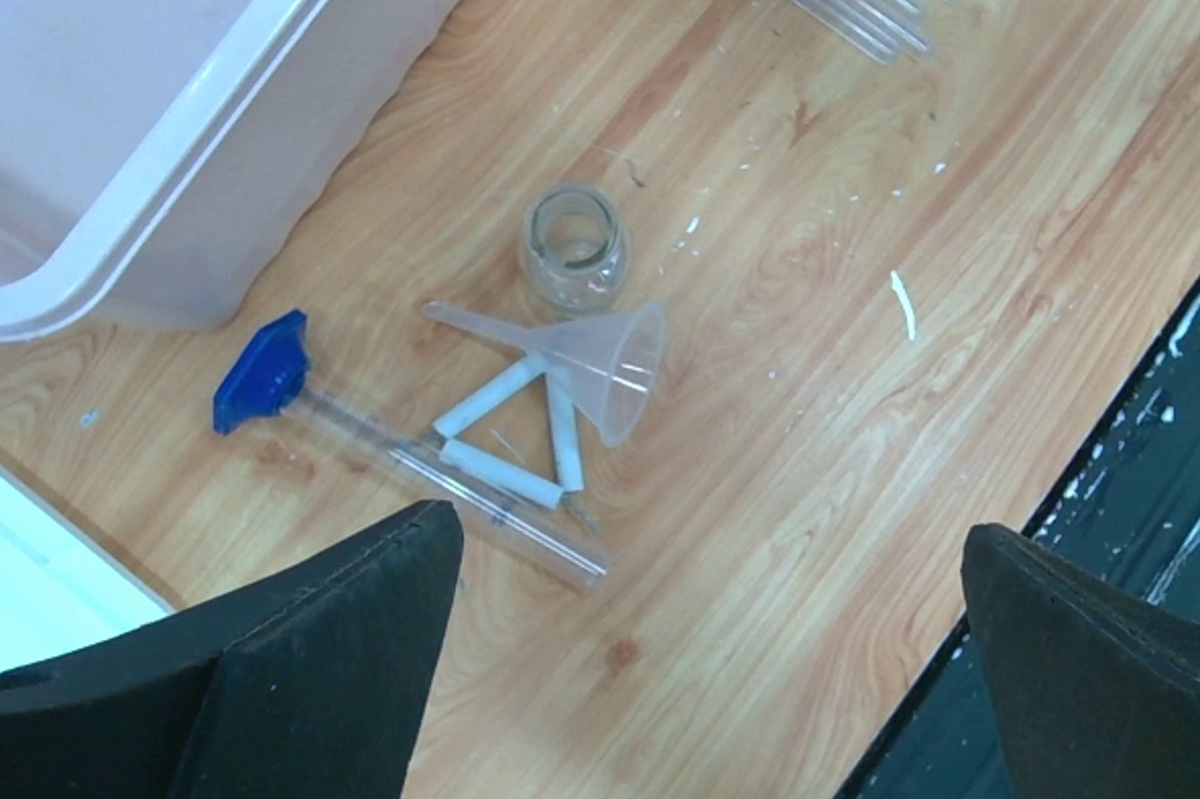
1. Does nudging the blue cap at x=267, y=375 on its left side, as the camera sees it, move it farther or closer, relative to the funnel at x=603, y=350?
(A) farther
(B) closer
B
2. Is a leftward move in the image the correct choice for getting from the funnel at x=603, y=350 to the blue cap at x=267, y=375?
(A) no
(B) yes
B
